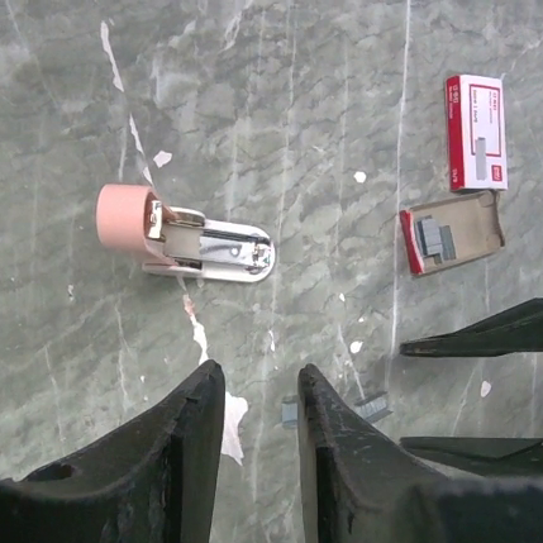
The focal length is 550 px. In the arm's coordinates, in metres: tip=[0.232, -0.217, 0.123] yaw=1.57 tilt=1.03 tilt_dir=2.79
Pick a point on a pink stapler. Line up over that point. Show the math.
Pink stapler: at (184, 246)
Where the gripper would land: (146, 354)
Error right in the image ≈ 0.010 m
Error up in the image ≈ 0.048 m
Image right, in the arm's axes = (cos(yaw), sin(yaw)) = (cos(1.57), sin(1.57)) = (0.001, 1.000)
Image up, in the arm's axes = (-sin(yaw), cos(yaw)) = (-1.000, 0.001)
Move = error right × image right + error up × image up = 0.010 × (0.001, 1.000) + 0.048 × (-1.000, 0.001) = (-0.048, 0.010) m
New position = tip + move = (0.232, -0.217) + (-0.048, 0.010) = (0.184, -0.207) m
Length of the move = √((-0.048)² + 0.010²) = 0.049 m
Already lined up (within 0.02 m)? 0.049 ≥ 0.02, so no
